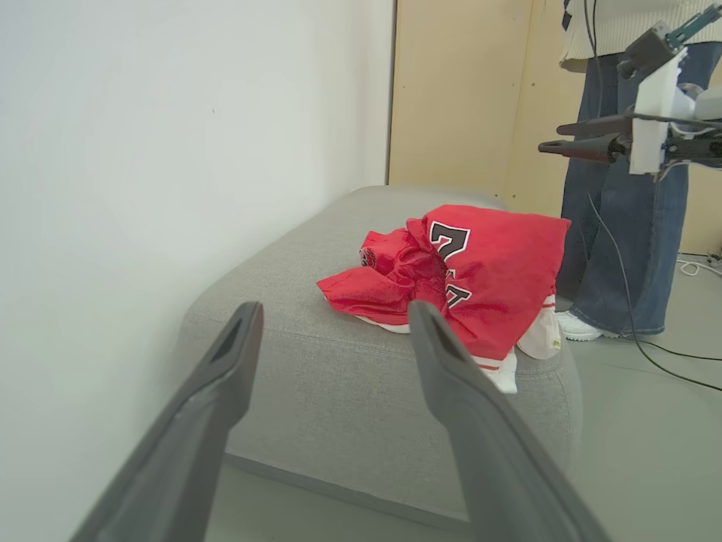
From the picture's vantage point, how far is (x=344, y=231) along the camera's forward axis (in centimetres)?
76.9

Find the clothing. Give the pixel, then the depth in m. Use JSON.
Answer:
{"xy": [486, 264], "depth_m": 0.366}

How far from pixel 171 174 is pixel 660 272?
101.4 cm

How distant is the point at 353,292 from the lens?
44.2 centimetres

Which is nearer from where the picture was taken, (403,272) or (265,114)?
(403,272)

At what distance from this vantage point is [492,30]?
57.53 inches

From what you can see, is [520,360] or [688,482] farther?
[688,482]

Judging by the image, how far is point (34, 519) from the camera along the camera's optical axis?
16.67 inches

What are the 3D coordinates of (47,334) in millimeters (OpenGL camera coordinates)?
(-376, -77, -405)

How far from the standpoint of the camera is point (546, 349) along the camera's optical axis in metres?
0.401

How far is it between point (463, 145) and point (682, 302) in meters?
0.983

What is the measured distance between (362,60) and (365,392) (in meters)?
1.188

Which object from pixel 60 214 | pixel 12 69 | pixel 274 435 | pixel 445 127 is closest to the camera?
pixel 12 69

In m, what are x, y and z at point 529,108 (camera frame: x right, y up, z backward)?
(0.724, 0.698, -1.564)

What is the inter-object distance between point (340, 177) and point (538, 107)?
37.96 inches

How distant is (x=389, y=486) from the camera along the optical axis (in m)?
0.460

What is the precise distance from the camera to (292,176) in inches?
35.87

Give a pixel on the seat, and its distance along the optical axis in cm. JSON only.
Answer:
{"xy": [313, 347], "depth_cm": 45.2}

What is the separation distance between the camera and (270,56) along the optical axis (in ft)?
2.349
